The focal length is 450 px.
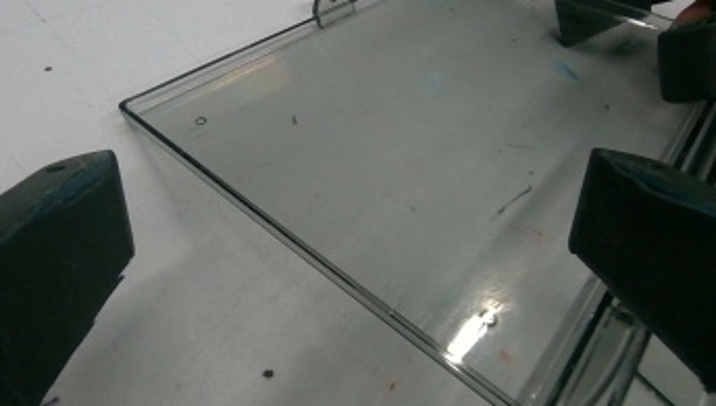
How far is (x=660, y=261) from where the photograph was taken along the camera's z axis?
6.8cm

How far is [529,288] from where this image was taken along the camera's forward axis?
0.459ft

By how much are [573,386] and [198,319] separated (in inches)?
3.08

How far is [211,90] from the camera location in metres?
0.14

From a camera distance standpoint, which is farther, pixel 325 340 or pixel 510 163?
pixel 510 163

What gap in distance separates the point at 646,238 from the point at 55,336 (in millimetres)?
87

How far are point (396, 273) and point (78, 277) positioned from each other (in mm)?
82

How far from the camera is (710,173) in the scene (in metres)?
0.10

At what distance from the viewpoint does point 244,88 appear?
14.4cm

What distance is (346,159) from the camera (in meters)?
0.14

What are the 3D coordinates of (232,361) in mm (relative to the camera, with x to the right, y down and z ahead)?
(-29, 36, 103)

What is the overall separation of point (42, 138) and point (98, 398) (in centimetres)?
6.9

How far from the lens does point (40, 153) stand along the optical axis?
0.366ft

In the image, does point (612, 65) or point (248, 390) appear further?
point (612, 65)

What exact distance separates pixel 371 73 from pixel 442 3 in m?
0.07

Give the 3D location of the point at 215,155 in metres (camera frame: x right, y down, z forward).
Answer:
(-0.041, -0.014, 0.128)

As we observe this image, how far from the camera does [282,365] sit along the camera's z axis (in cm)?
10.6

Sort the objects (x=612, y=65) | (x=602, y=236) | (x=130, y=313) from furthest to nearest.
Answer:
(x=612, y=65)
(x=130, y=313)
(x=602, y=236)

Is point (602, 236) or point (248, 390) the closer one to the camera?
point (602, 236)

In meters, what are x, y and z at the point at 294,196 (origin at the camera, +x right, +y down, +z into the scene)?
(-0.018, -0.002, 0.130)

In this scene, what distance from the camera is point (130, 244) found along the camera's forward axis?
80 millimetres

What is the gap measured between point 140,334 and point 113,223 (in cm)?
3.6

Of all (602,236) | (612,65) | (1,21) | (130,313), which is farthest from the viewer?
(612,65)
